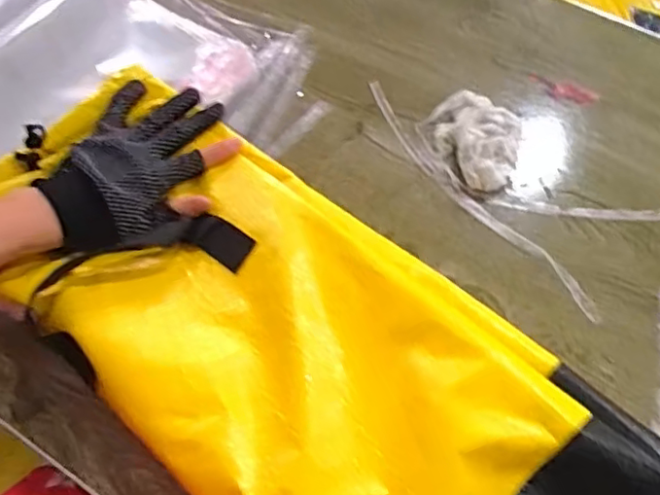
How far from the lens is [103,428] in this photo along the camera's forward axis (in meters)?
0.465

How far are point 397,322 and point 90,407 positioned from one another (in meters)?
0.243

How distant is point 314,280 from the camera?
0.448 meters

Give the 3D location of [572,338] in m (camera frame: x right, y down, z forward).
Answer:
(0.184, 0.069, 0.463)

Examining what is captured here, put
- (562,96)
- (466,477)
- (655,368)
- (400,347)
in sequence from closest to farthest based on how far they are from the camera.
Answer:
(466,477) < (400,347) < (655,368) < (562,96)

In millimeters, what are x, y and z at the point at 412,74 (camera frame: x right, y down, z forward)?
(79, -165, 584)

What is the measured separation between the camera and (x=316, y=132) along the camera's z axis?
555 millimetres

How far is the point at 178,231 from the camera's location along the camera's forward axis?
503 millimetres

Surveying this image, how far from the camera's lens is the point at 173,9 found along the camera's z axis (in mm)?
646

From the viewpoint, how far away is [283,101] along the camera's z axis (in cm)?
57.4

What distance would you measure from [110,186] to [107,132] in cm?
5.1

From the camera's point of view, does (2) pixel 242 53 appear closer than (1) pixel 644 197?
No

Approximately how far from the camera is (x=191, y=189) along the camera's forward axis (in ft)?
1.704

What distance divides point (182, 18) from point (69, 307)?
32.8 cm

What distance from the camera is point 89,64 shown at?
0.595m

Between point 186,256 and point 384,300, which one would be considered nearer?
point 384,300

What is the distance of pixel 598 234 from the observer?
492mm

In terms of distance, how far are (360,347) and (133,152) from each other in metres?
0.259

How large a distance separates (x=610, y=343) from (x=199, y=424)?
30.2 cm

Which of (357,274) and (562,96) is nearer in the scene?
(357,274)

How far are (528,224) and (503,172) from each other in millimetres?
48

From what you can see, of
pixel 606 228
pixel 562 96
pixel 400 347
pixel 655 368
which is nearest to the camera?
pixel 400 347

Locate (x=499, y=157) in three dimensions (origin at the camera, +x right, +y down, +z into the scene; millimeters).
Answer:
(142, -76, 512)
